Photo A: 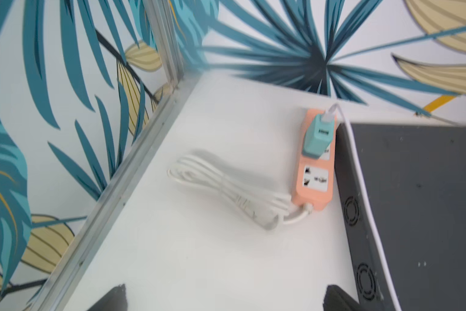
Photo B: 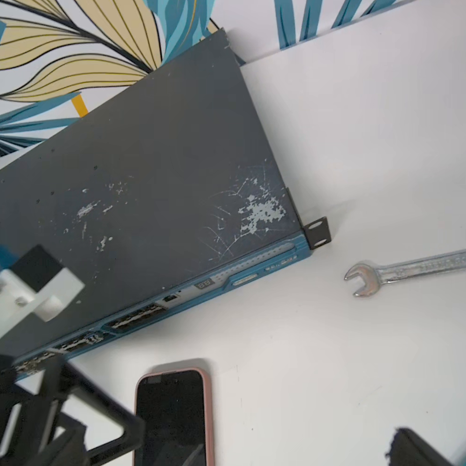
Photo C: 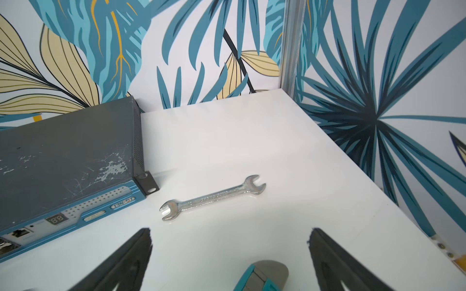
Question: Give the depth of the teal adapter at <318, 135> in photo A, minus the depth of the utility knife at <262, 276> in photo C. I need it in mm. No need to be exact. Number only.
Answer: 108

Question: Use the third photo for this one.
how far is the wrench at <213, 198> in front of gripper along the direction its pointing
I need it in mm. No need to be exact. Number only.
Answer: 118

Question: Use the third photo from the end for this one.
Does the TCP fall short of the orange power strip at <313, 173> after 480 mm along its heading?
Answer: No

